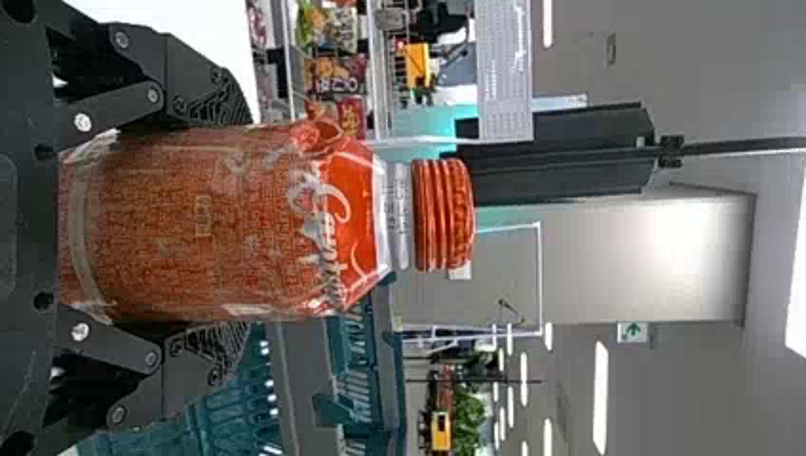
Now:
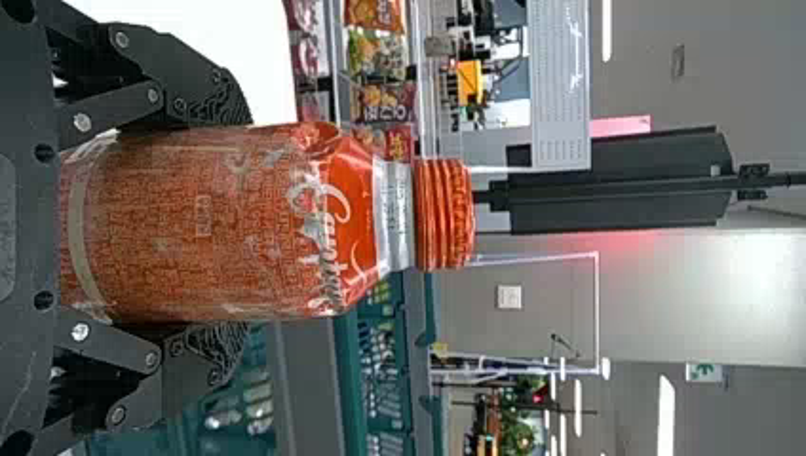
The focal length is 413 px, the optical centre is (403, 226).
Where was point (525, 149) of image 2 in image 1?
[473, 122]
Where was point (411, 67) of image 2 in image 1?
[362, 40]
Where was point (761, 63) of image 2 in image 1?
[679, 51]
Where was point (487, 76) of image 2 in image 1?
[434, 60]
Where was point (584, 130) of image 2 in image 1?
[526, 104]
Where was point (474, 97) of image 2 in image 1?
[422, 80]
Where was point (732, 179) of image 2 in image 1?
[655, 149]
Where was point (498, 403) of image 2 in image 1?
[450, 379]
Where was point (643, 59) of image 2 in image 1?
[580, 46]
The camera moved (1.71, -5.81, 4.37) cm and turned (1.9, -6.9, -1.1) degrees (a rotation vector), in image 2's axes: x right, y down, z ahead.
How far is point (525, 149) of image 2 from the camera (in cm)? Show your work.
Match in image 1: (473, 122)
Lens distortion: small
Corrected for the turn = (473, 122) rotated by (-1.9, 6.9, 1.1) degrees = (527, 136)
Disparity in y = 136 − 149 = -13 px
Pixels from centre = 136 − 226 = -90 px
Depth = (focal length × move down − pixels from centre × move ahead) ÷ disparity = (413 × (-5.81) − (-90) × 4.37) ÷ (-13) = (-2399.53 − (-393.3)) ÷ (-13) = -2006.23 ÷ (-13) = 154.3 cm
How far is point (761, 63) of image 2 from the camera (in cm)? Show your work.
Match in image 1: (679, 51)
Lens distortion: small
Corrected for the turn = (679, 51) rotated by (-1.9, 6.9, 1.1) degrees = (757, 57)
Disparity in y = 57 − 63 = -6 px, too small to triangulate
Estimated depth ≈ 256.6 cm
